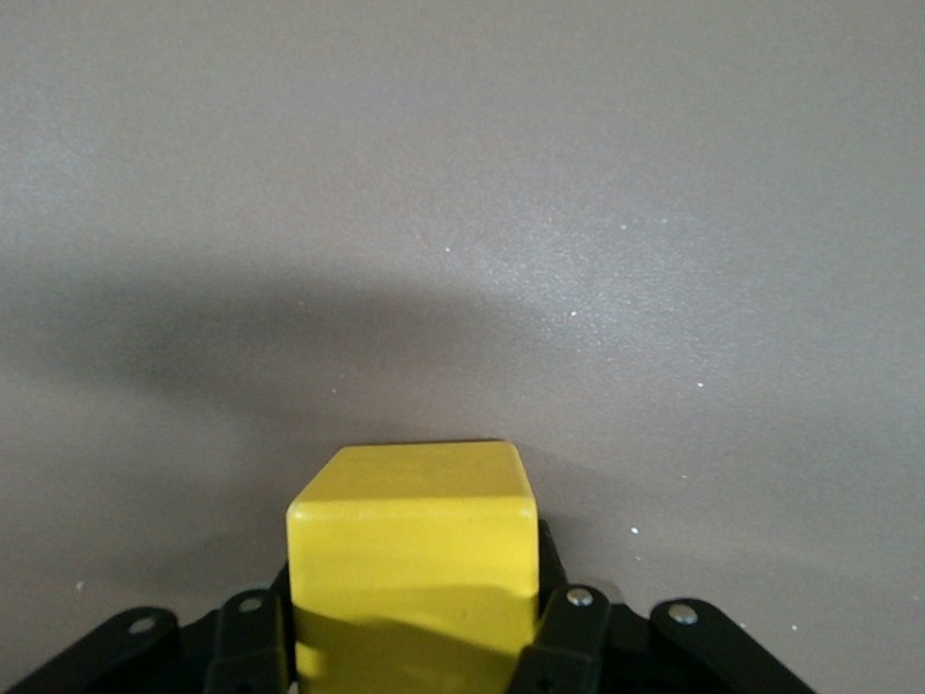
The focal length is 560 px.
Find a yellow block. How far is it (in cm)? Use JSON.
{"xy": [415, 563], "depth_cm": 11.4}
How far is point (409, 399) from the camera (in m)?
0.157
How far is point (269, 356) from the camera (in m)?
0.155
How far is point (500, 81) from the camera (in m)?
0.152
